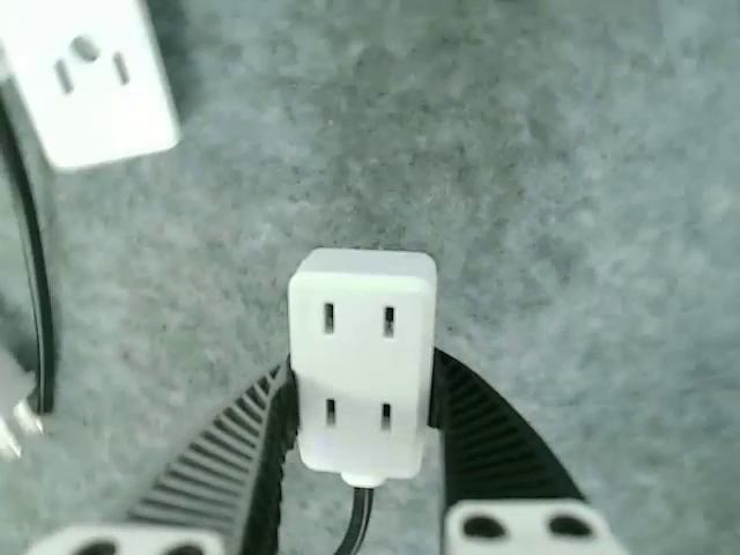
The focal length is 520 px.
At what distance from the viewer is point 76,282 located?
0.16 metres

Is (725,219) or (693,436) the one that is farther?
(693,436)

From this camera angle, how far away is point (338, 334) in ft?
0.36

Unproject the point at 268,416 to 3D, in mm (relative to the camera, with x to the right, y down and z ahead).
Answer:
(-19, 27, 99)

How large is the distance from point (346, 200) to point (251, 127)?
0.109ft

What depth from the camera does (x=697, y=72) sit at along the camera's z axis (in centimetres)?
14.9

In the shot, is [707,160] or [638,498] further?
[638,498]

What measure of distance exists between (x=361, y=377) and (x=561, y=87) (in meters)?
0.10

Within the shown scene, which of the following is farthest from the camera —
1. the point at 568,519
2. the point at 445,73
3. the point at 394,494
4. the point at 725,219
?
the point at 394,494

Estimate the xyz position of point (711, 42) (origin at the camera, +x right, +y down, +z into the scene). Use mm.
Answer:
(97, -66, 147)

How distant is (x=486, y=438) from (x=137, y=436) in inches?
5.18

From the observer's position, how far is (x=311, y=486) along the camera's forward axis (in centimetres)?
19.0

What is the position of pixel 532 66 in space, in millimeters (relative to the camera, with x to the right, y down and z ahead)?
(46, -58, 146)

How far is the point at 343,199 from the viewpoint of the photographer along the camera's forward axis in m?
0.15

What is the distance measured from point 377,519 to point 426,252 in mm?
107

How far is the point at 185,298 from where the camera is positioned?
16.1 centimetres

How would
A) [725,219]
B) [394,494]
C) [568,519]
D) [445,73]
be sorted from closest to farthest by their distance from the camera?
[568,519]
[445,73]
[725,219]
[394,494]

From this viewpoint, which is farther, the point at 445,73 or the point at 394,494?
the point at 394,494

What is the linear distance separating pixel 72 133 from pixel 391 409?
3.93 inches

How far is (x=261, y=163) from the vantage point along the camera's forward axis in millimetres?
149

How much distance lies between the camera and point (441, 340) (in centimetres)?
17.3

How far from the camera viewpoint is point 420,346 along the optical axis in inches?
4.34

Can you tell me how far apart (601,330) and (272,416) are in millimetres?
124
